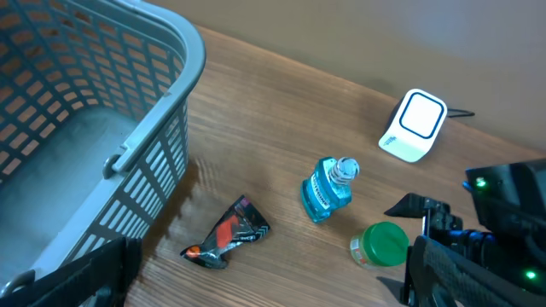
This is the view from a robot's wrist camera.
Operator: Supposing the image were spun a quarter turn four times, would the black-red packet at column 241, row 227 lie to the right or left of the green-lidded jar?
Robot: left
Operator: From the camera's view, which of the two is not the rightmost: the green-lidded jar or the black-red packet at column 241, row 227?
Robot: the black-red packet
